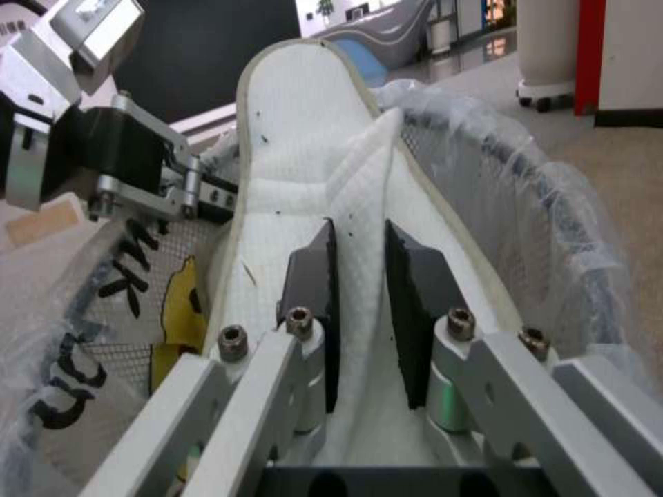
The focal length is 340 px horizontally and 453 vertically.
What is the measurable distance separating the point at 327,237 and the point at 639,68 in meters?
1.451

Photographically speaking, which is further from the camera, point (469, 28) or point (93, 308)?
point (469, 28)

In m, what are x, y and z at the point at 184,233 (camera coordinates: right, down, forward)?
(-0.102, -0.008, 0.227)

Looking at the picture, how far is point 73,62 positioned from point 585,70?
169.7 cm

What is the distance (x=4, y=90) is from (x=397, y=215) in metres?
0.177

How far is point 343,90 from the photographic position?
0.191 metres

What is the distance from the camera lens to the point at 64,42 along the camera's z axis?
171 mm

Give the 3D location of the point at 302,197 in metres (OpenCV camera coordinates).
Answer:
(-0.014, -0.017, 0.151)

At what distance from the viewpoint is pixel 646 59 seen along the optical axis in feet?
3.493

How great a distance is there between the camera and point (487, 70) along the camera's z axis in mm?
3306

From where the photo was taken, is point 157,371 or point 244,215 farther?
point 157,371

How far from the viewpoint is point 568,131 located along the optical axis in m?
1.276

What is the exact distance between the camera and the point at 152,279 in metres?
0.209

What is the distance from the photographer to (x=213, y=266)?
235mm

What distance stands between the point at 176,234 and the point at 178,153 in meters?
0.044

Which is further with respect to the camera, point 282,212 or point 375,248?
point 282,212

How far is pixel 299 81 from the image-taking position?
192 mm

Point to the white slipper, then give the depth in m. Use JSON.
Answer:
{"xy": [304, 172], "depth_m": 0.159}
